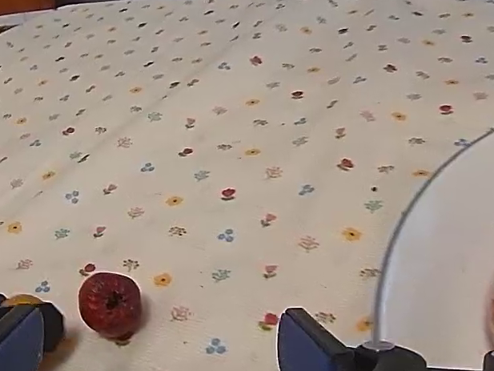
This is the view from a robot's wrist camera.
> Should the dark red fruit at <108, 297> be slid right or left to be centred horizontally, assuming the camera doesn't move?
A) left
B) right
B)
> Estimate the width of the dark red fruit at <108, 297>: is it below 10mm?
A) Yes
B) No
B)
